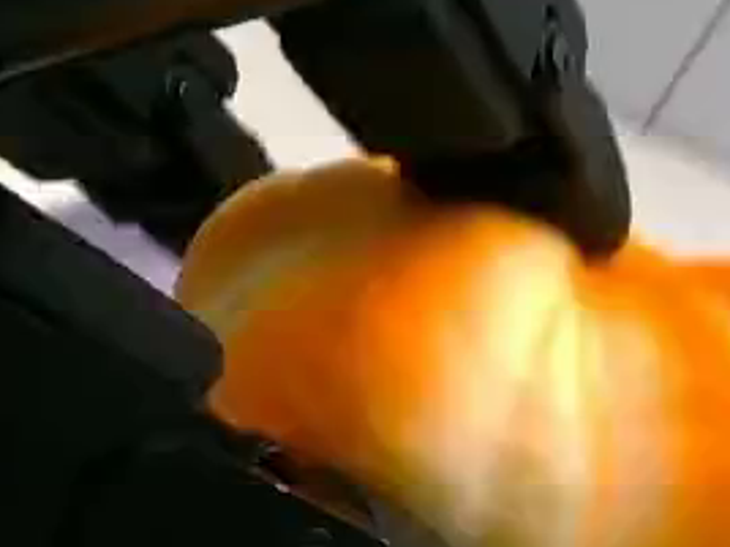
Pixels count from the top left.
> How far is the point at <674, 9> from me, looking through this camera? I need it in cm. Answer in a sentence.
Relative to the camera, the point at <674, 9> sits at a depth of 40.1 centimetres.
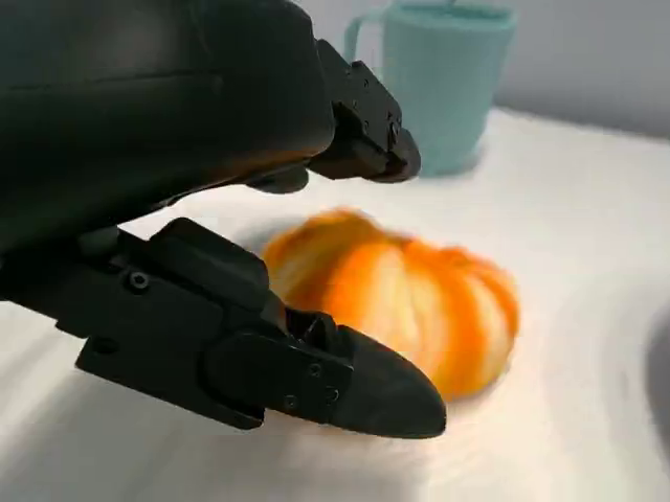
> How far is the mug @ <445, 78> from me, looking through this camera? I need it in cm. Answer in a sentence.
Relative to the camera, the mug @ <445, 78> sits at a depth of 25.2 centimetres.
